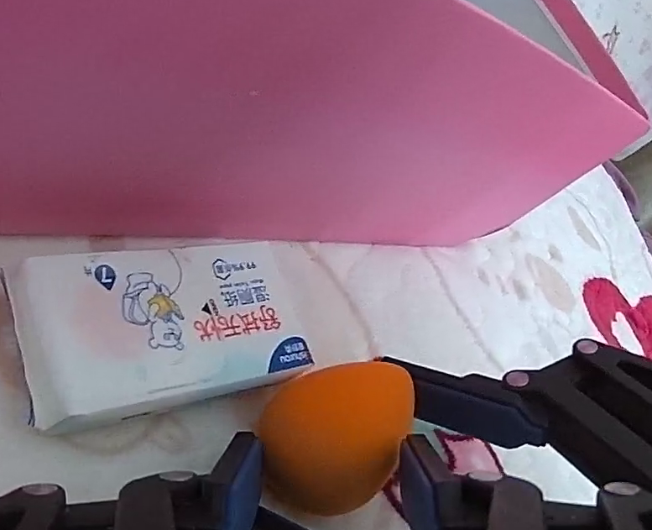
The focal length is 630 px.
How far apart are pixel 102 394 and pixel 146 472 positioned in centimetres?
2.7

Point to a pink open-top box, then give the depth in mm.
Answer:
(119, 62), 116 mm

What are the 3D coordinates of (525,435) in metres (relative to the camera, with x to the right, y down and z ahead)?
(0.062, 0.052, 0.182)

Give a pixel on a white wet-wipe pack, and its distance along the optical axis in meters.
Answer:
[151, 338], 0.149 meters

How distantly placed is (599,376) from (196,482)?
0.448ft

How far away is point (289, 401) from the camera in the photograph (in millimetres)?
155

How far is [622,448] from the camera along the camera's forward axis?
159mm

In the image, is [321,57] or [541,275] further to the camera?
[541,275]

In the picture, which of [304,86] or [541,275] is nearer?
[304,86]

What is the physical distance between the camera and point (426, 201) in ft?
0.761

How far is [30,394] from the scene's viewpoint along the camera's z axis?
5.08 inches

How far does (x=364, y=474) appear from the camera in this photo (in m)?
0.150

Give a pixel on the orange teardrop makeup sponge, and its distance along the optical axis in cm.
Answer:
(333, 440), 14.9 cm

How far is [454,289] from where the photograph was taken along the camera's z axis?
27.3 centimetres

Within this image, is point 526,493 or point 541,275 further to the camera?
point 541,275

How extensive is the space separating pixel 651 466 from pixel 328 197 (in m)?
0.129

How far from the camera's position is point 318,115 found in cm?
15.9

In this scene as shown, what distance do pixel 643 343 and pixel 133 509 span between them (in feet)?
1.246

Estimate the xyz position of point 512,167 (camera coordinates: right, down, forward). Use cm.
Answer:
(7.1, -3.8, 23.0)

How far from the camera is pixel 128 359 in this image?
0.469 ft
